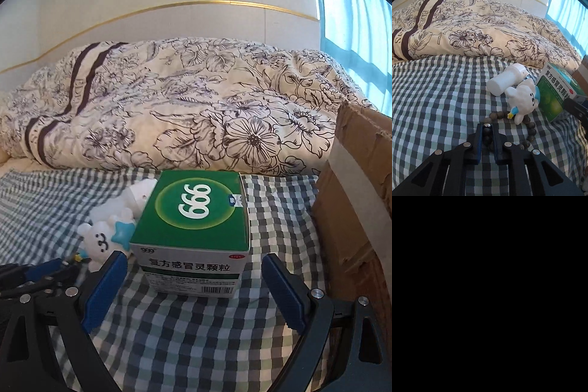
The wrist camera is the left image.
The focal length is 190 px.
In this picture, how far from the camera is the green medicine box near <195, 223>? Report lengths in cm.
~12 centimeters
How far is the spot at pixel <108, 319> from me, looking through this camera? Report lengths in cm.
~13 centimeters
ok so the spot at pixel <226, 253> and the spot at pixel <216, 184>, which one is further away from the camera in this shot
the spot at pixel <216, 184>
